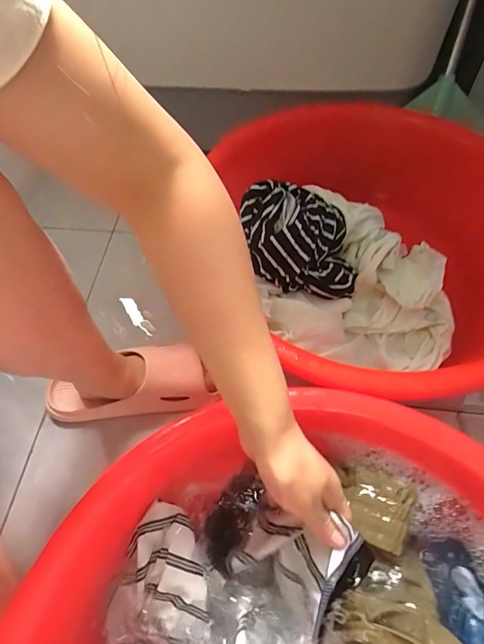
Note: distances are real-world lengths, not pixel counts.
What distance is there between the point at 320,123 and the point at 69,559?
0.694 metres

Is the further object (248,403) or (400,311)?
(400,311)

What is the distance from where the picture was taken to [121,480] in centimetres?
37.4

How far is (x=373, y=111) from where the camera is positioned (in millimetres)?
580

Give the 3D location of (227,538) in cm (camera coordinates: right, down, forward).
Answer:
(-1.4, 21.0, 36.5)

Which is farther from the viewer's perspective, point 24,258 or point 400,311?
point 400,311

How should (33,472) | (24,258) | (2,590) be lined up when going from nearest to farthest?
(24,258) < (2,590) < (33,472)

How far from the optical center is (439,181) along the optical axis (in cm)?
70.8

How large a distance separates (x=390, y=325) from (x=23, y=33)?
0.522 meters

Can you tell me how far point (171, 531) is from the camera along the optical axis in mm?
372

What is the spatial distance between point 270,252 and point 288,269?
34mm

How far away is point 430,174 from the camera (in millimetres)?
693

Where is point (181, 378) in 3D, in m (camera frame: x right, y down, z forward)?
(-0.086, 0.080, 0.536)

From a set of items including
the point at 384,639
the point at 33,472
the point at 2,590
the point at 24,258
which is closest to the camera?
the point at 24,258

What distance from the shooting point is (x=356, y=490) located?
0.390 meters

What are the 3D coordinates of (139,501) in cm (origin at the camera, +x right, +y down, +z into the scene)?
(-10.3, 18.2, 38.1)

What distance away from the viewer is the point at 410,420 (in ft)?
1.233

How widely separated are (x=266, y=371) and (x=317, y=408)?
0.135 metres

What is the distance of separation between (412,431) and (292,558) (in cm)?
16.6

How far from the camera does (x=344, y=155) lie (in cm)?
70.0

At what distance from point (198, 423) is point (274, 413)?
0.416 ft

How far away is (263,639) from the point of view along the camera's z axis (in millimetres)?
332

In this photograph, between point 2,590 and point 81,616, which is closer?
point 81,616
